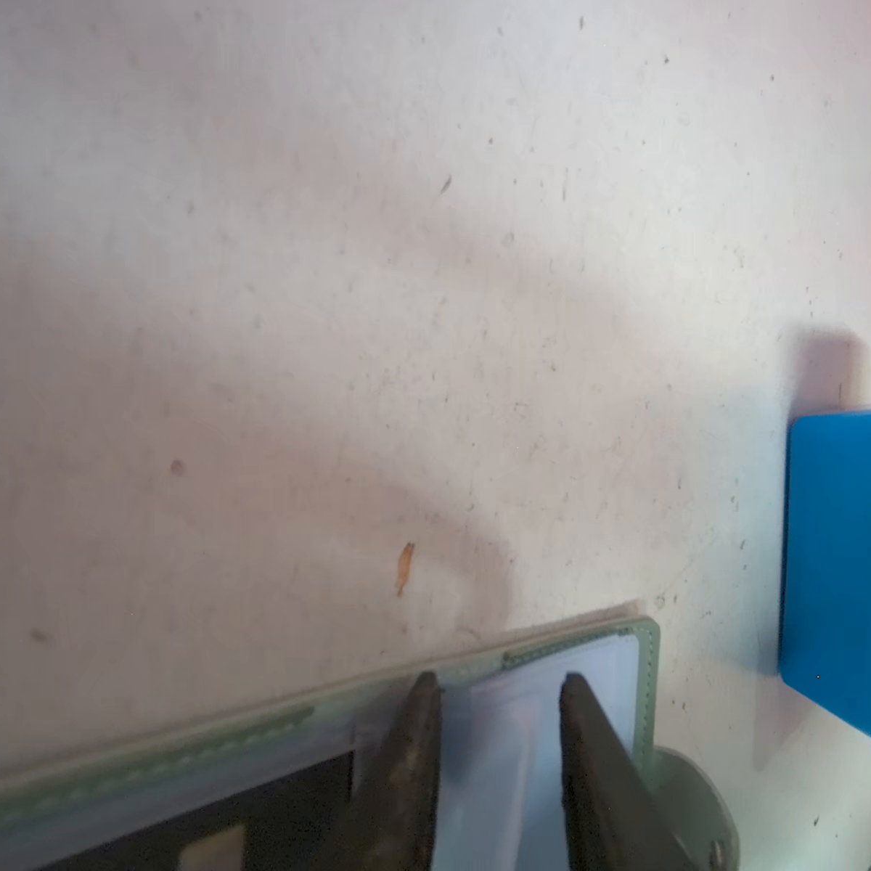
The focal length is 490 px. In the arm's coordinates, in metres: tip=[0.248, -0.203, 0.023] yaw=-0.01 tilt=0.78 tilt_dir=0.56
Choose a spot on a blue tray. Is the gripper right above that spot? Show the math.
Blue tray: pixel (839, 543)
Where the gripper would land: (460, 681)
Offset right in the picture ≈ 0.163 m
Offset up in the picture ≈ 0.002 m
Picture right, in the arm's axes = (cos(yaw), sin(yaw)) = (cos(-0.01), sin(-0.01)) = (1.000, -0.010)
Picture up, in the arm's axes = (-sin(yaw), cos(yaw)) = (0.010, 1.000)
Move = offset right × picture right + offset up × picture up = 0.163 × (1.000, -0.010) + 0.002 × (0.010, 1.000) = (0.163, 0.000) m
New position = tip + move = (0.248, -0.203) + (0.163, 0.000) = (0.411, -0.203) m
Length of the move = √(0.163² + 0.000²) = 0.163 m
Lined up (within 0.02 m)? 0.163 ≥ 0.02, so no
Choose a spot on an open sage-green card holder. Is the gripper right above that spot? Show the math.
Open sage-green card holder: pixel (649, 655)
Where the gripper would land: (460, 681)
Offset right in the picture ≈ 0.071 m
Offset up in the picture ≈ -0.019 m (as if seen from straight overhead; perspective puts the point's pixel above the landing spot)
Picture right, in the arm's axes = (cos(yaw), sin(yaw)) = (cos(-0.01), sin(-0.01)) = (1.000, -0.010)
Picture up, in the arm's axes = (-sin(yaw), cos(yaw)) = (0.010, 1.000)
Move = offset right × picture right + offset up × picture up = 0.071 × (1.000, -0.010) + (-0.019) × (0.010, 1.000) = (0.071, -0.020) m
New position = tip + move = (0.248, -0.203) + (0.071, -0.020) = (0.319, -0.223) m
Length of the move = √(0.071² + (-0.020)²) = 0.074 m
Lined up (within 0.02 m)? 0.074 ≥ 0.02, so no
